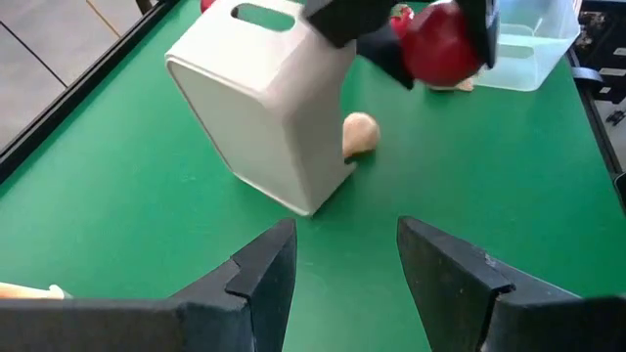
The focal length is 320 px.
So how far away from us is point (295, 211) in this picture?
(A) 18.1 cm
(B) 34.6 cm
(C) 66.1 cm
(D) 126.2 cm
B
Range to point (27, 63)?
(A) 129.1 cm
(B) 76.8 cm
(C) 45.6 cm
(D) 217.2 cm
D
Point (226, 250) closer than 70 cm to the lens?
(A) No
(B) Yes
B
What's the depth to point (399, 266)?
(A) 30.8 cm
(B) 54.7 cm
A
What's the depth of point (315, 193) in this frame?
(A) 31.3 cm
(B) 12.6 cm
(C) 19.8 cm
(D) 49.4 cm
A
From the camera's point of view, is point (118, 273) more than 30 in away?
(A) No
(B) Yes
A
